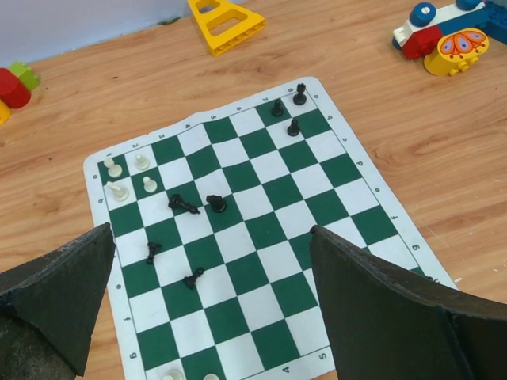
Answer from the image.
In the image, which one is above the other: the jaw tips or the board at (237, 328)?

In the image, the jaw tips are above the board at (237, 328).

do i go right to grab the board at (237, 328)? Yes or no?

yes

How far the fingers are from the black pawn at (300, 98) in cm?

About 34.9 centimeters straight-line.

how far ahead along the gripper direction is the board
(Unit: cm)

2.9 centimeters from the fingertips.

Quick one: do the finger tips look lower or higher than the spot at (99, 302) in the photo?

The finger tips are higher in the photo.

